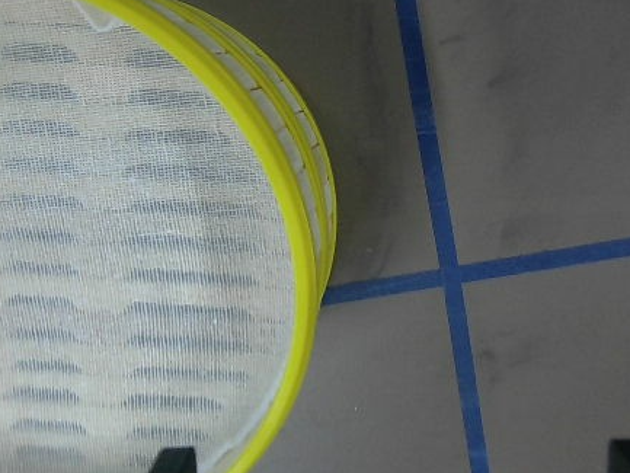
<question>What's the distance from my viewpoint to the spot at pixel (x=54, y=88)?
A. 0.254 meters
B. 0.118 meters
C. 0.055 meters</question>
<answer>A.</answer>
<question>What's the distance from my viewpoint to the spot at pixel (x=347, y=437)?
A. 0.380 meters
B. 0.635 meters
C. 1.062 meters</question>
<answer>A.</answer>
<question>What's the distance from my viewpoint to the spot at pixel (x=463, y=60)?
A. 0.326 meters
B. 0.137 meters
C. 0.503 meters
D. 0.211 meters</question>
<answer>A.</answer>
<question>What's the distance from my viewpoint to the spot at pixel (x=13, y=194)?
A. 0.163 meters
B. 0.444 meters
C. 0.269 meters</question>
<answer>C.</answer>
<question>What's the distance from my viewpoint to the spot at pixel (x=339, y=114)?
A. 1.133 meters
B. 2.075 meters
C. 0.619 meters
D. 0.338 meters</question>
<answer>D.</answer>
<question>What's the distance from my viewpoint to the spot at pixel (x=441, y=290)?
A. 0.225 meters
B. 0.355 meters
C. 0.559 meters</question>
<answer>B.</answer>
